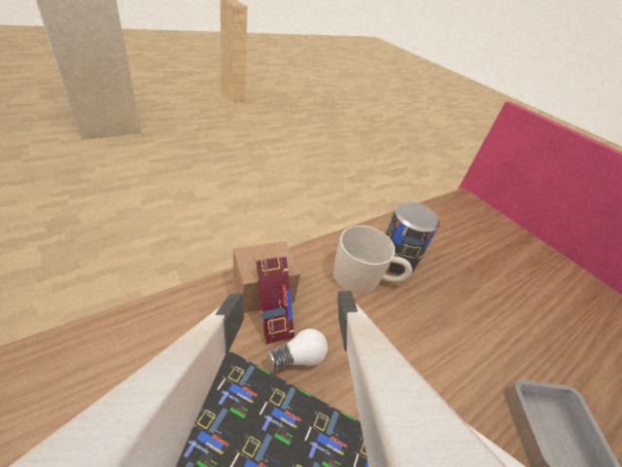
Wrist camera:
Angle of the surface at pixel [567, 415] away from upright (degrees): 90
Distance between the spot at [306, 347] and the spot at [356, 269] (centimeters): 14.4
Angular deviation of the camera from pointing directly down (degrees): 49
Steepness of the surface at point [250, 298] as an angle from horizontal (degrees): 90
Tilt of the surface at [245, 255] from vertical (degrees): 90
